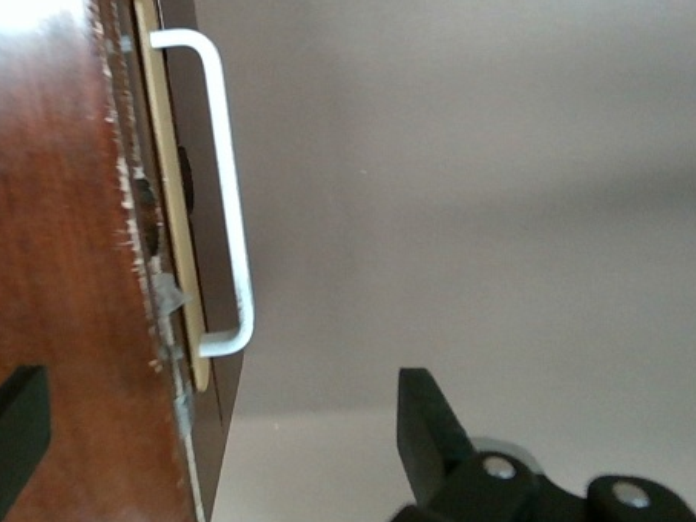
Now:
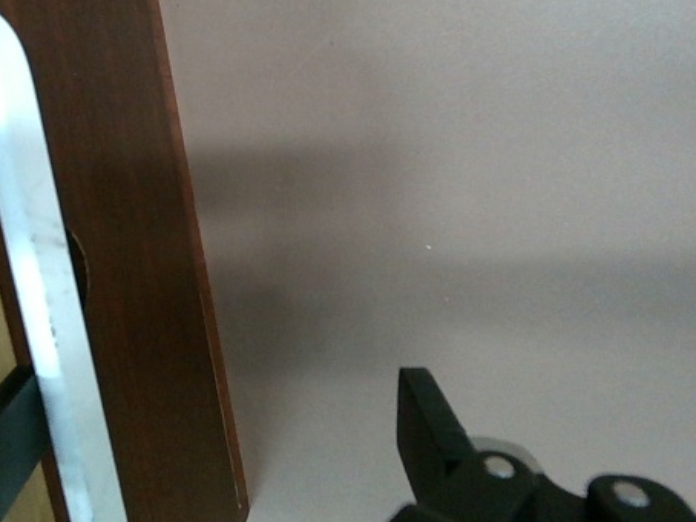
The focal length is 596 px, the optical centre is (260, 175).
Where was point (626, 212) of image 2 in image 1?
[470, 149]
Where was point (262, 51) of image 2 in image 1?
[265, 52]
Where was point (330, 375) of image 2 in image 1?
[301, 257]
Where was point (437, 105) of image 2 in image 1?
[371, 88]
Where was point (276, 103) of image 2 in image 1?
[273, 85]
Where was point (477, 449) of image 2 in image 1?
on the gripper
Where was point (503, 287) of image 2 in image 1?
[405, 195]
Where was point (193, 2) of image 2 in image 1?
[221, 18]
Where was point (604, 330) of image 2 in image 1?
[458, 217]
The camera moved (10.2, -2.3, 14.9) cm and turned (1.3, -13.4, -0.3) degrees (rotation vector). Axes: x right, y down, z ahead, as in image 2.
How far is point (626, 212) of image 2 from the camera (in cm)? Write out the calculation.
In image 1: (470, 149)
Lens distortion: small
Corrected for the turn = (470, 149) rotated by (-1.3, 13.4, 0.3) degrees = (644, 162)
Parallax in y = 162 − 212 = -50 px
Pixels from centre = 162 − 175 = -13 px
Depth = (focal length × move down − pixels from centre × move ahead) / parallax = (596 × (-2.3) − (-13) × 14.9) / (-50) = (-1370.8 − (-193.7)) / (-50) = -1177.1 / (-50) = 23.5 cm
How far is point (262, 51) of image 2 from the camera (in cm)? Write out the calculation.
In image 1: (265, 52)
Lens distortion: small
Corrected for the turn = (265, 52) rotated by (-1.3, 13.4, 0.3) degrees = (408, 63)
Parallax in x = 408 − 262 = 146 px
Pixels from centre = 408 − 260 = 148 px
Depth = (focal length × move right − pixels from centre × move ahead) / parallax = (596 × 10.2 − 148 × 14.9) / 146 = (6079.2 − 2205.2) / 146 = 3874 / 146 = 26.5 cm
